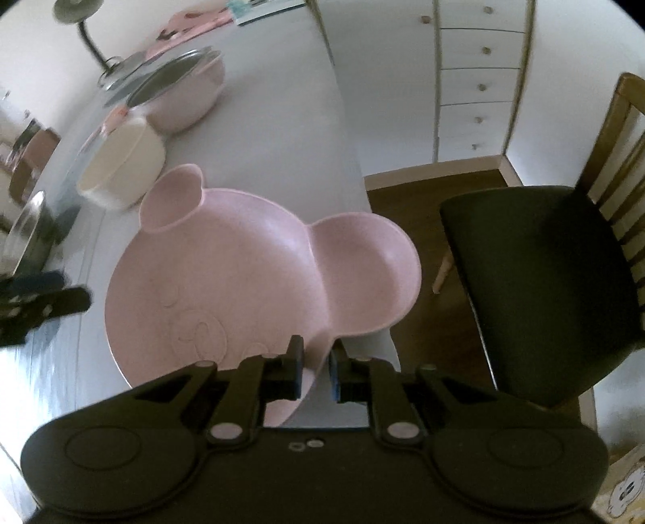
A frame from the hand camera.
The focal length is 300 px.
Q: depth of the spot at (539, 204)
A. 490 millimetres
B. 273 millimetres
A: A
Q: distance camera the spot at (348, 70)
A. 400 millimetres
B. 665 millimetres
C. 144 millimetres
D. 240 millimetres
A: B
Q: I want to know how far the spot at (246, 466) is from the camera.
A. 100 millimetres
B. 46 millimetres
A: B
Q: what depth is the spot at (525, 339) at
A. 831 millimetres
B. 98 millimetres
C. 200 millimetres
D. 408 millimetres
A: D
